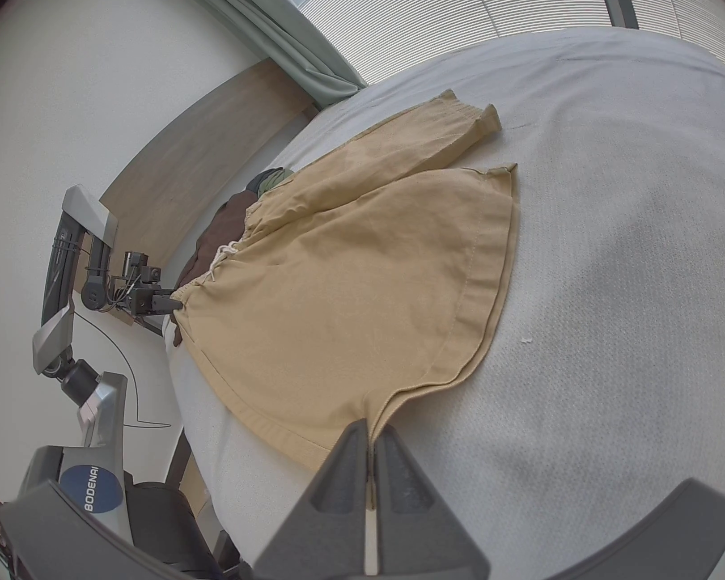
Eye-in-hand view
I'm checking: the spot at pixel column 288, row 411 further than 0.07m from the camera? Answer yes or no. Yes
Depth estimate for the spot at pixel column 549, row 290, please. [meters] About 0.097m from the camera.
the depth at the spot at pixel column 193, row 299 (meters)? 0.329m.
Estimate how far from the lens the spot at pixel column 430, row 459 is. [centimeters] About 8.9cm.
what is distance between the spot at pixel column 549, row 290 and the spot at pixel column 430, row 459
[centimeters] 10.2cm or so.
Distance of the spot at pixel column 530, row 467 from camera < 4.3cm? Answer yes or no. No
